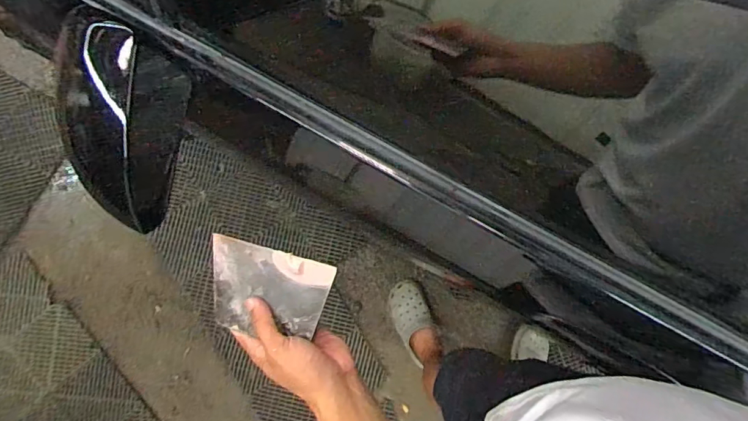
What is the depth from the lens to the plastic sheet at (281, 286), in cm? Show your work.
Edge pixels: (212, 246), (334, 280)
Actual size parallel to the image plane: about 13.4 cm
Apparent size = sqrt((334 - 212)^2 + (280 - 246)^2) = 127 px
Focal length: about 460 px
Distance from the camera = focal length * actual size / apparent size = 460 * 13.4 / 127 = 48.5 cm
